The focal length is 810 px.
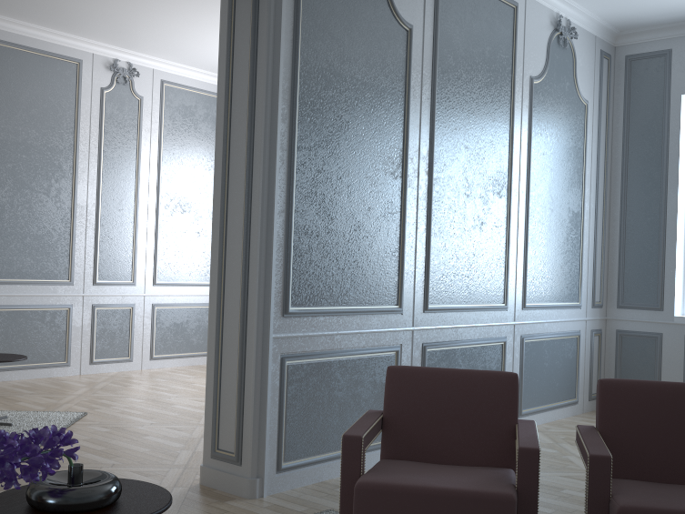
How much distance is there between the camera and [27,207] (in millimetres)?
6393

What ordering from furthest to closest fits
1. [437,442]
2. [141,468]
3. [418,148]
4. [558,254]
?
[558,254]
[418,148]
[141,468]
[437,442]

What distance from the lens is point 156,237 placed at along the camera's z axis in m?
7.27

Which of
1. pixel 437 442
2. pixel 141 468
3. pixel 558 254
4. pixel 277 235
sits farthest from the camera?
pixel 558 254

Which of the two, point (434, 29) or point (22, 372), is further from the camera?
point (22, 372)

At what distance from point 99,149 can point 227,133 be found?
12.2 feet

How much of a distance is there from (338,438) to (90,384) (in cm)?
321

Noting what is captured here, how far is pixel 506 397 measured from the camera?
8.65ft

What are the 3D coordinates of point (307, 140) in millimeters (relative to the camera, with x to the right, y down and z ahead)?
(-148, -502, 3492)

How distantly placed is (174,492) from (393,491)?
146 cm

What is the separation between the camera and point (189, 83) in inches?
296

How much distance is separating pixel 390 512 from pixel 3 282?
4887mm

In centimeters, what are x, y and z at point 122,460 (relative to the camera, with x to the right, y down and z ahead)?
(-105, 97, 388)

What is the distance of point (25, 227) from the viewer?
6.38 meters

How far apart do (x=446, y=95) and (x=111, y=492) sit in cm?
299

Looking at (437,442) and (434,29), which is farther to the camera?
(434,29)

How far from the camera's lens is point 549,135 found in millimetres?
5129

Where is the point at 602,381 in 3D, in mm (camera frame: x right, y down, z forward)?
(840, 402, 2566)

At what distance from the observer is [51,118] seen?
6525 mm

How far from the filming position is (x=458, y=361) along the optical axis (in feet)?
14.4

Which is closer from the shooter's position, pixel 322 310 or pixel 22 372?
pixel 322 310

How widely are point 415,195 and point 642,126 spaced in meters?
2.50

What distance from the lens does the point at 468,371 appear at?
2.69 meters
